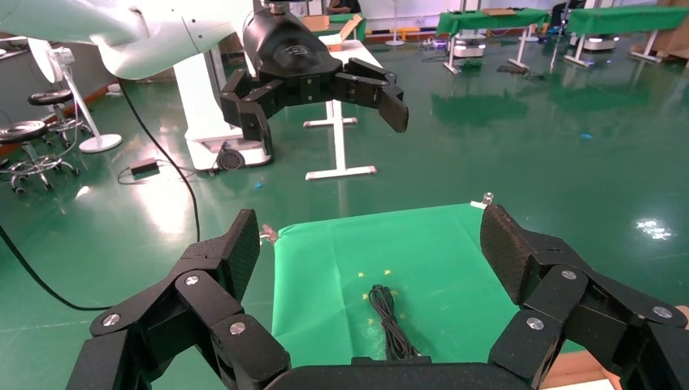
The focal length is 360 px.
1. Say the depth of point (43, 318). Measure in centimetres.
Around 149.2 centimetres.
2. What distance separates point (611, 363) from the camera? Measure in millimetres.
Estimated at 95 millimetres.
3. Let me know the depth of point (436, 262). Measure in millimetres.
It's 1077 millimetres away.
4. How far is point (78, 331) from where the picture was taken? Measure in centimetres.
The camera is 143.6 centimetres from point (78, 331).
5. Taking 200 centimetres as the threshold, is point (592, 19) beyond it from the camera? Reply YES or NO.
YES
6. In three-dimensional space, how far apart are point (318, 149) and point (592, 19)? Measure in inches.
About 120.2 inches apart.
